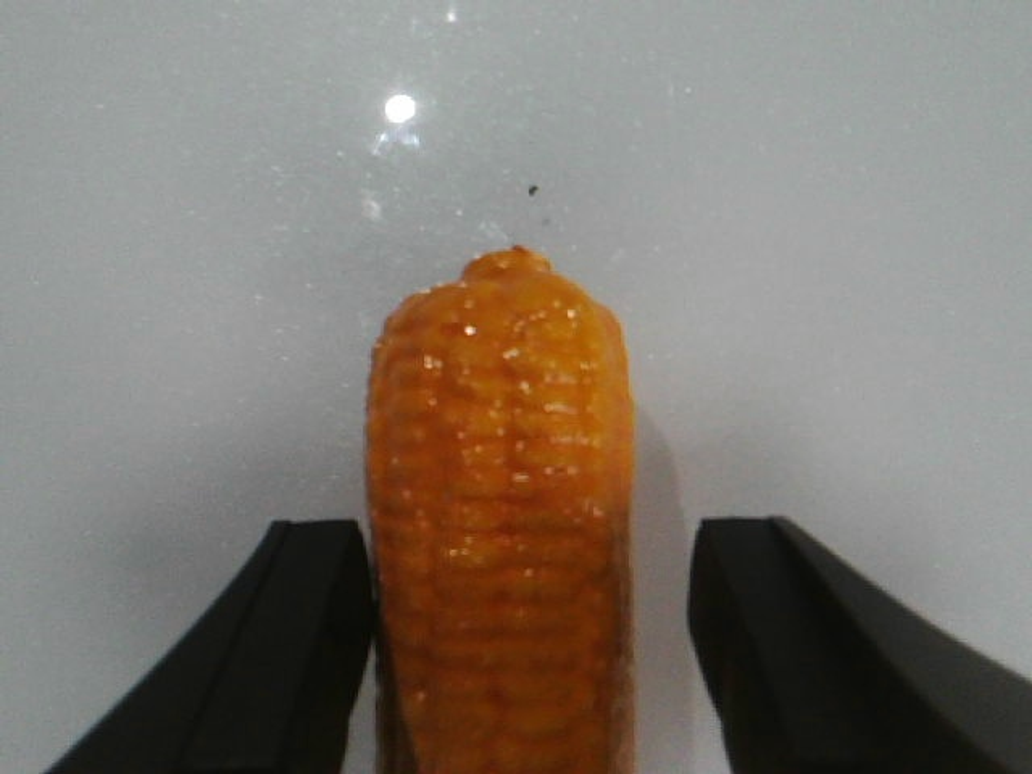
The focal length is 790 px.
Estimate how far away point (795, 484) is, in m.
0.152
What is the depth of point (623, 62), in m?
0.173
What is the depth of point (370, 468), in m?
0.117
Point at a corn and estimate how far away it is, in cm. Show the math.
Position in the image: (500, 458)
Endpoints: (370, 510), (628, 510)
Span in pixels = 628 − 370 = 258 px
Physical span ≈ 3.7 cm
Depth = focal length × physical span ÷ span in pixels = 790 × 3.7 ÷ 258 = 11.3 cm
